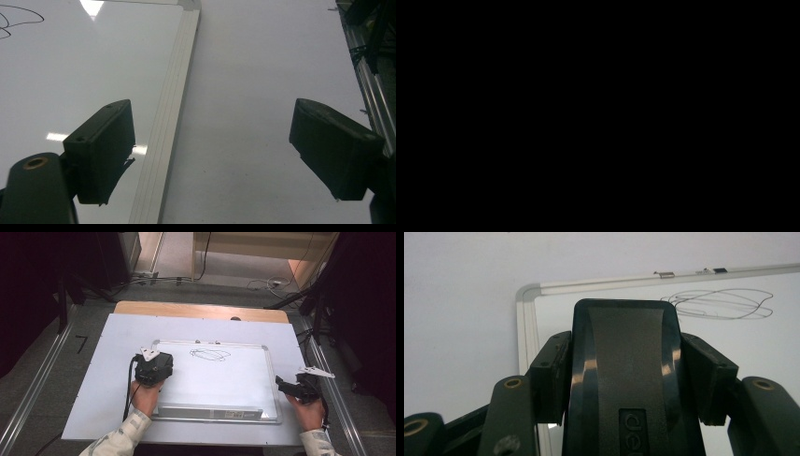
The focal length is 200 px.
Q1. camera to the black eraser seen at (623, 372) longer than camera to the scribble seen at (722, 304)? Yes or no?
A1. No.

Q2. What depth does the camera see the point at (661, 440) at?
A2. ~6.7 cm.

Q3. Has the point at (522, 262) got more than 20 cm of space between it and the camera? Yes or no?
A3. Yes.

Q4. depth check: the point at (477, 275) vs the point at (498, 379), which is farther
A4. The point at (477, 275).

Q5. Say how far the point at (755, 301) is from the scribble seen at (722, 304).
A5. ~4.8 cm.

